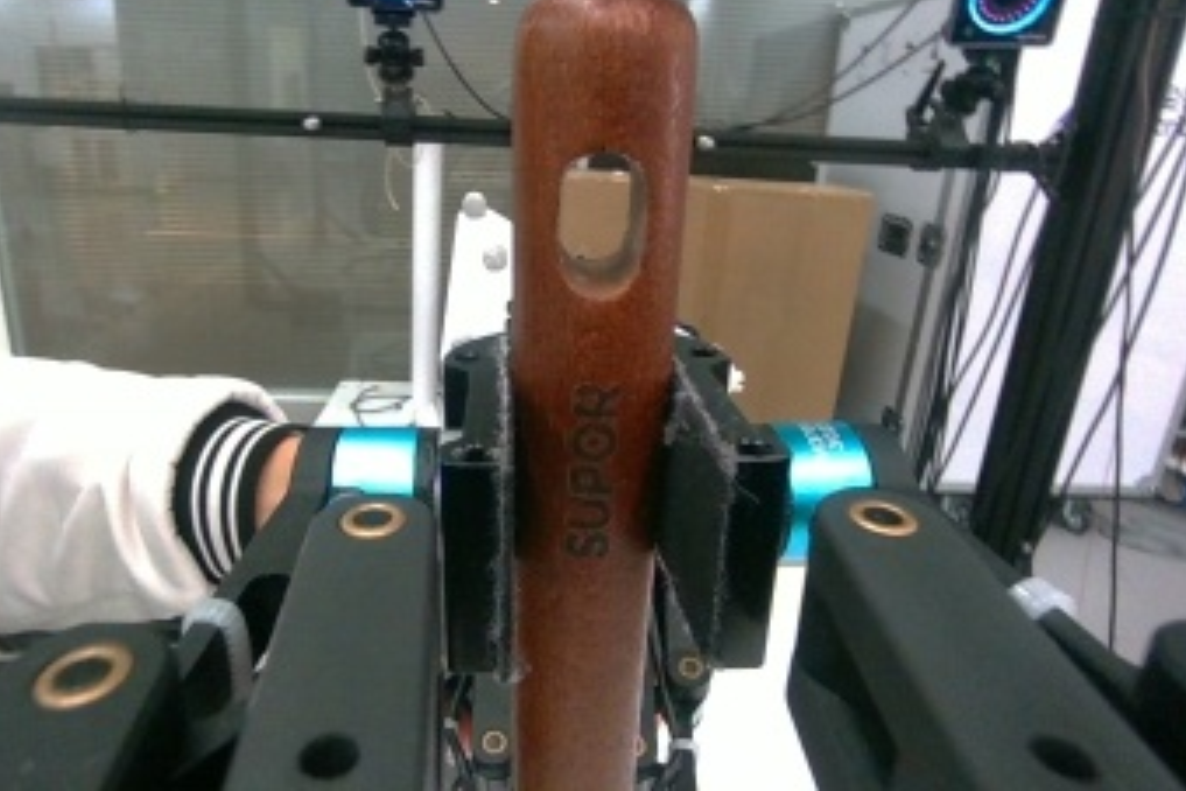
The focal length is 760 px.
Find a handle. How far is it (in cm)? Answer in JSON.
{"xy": [606, 40], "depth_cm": 7.7}
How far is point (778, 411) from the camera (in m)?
1.89
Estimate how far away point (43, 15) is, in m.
2.31
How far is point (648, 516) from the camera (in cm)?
9.7
